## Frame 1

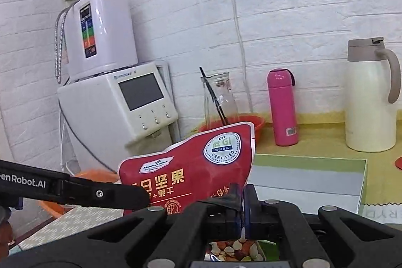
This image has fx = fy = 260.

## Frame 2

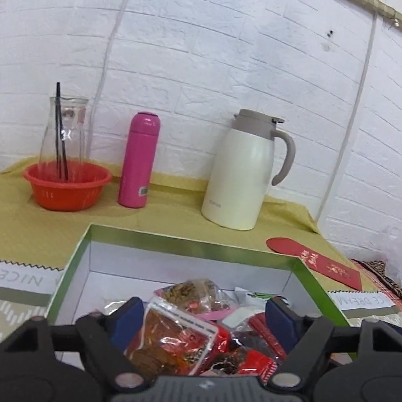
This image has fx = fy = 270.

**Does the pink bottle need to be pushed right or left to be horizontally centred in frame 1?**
left

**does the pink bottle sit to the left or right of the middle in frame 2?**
left

